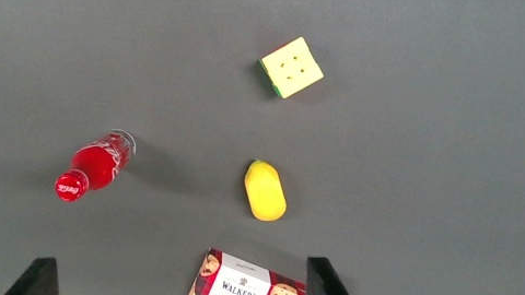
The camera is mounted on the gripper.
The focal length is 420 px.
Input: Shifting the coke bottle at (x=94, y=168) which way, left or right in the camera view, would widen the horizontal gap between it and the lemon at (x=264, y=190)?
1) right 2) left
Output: 2) left
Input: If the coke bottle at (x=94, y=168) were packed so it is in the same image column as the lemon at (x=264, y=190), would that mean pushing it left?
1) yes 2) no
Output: 2) no
